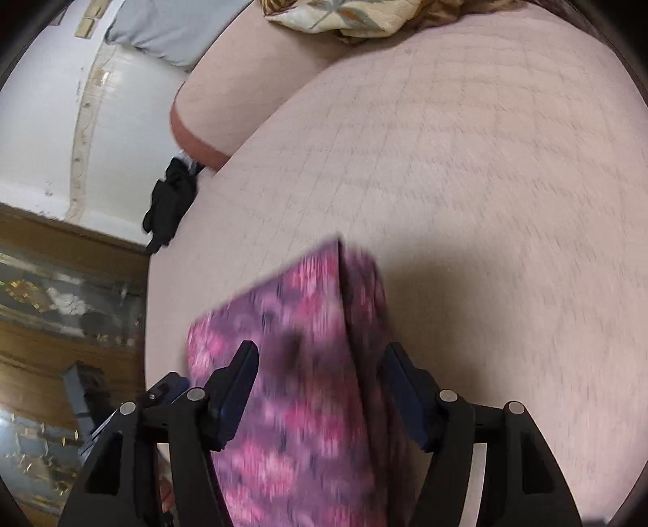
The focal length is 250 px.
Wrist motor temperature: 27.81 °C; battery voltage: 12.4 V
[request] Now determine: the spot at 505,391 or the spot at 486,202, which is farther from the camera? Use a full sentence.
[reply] Between the spot at 505,391 and the spot at 486,202, the more distant from the lens is the spot at 486,202.
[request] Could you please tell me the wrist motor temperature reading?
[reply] The wrist motor temperature is 27.81 °C.
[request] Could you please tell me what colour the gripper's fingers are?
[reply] The gripper's fingers are black.
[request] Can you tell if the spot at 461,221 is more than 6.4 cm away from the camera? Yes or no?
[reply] yes
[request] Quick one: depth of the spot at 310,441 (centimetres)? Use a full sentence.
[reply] In camera coordinates, the spot at 310,441 has a depth of 12.5 cm.
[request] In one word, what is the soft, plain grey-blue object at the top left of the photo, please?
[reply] Pillow
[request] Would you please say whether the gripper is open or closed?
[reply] It is open.
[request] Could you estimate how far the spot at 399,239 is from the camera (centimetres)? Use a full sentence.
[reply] The range from the camera to the spot at 399,239 is 16.3 cm.
